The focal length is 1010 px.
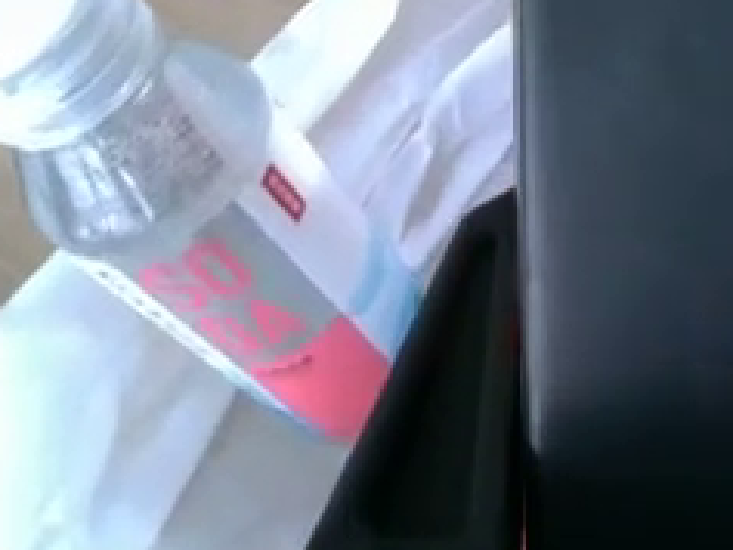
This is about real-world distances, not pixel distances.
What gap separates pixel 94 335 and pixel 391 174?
11.6 cm

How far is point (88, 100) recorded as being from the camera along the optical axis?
0.203m

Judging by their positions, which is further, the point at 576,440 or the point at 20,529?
the point at 20,529

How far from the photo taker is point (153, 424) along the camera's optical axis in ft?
1.235

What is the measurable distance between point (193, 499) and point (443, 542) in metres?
0.301

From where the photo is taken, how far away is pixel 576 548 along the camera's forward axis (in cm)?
8.1

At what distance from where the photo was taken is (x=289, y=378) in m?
0.268

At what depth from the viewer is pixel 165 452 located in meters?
0.375

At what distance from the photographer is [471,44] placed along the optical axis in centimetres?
39.2

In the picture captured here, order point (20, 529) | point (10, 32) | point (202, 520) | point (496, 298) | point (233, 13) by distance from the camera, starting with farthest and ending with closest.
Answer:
1. point (233, 13)
2. point (202, 520)
3. point (20, 529)
4. point (10, 32)
5. point (496, 298)

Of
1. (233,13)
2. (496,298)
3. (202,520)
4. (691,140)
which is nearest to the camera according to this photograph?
(691,140)

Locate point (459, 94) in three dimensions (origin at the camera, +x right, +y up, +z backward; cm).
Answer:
(3.6, 6.9, -38.9)

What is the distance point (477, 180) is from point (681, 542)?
0.999 ft

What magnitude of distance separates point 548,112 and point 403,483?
0.108 ft

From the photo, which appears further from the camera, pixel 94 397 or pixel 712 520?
pixel 94 397

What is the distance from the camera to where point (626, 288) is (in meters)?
0.077

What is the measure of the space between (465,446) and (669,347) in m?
0.021

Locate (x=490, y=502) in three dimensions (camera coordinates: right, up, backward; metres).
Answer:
(0.010, -0.018, -0.081)

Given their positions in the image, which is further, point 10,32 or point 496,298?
point 10,32

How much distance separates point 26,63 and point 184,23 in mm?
337

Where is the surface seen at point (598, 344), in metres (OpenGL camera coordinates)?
(0.018, -0.005, -0.078)

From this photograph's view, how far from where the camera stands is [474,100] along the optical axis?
38.7 cm

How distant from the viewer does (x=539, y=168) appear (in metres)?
0.078
